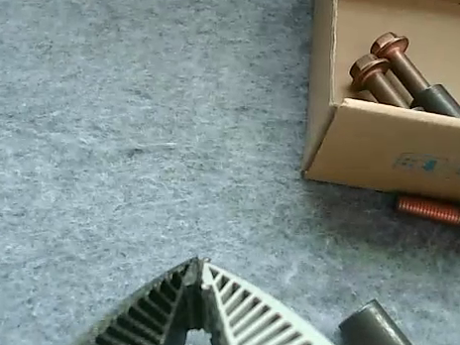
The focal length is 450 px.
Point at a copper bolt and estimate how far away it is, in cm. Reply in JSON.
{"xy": [390, 47], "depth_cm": 23.0}
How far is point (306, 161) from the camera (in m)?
0.203
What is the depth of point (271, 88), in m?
0.237
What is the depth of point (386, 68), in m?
0.231
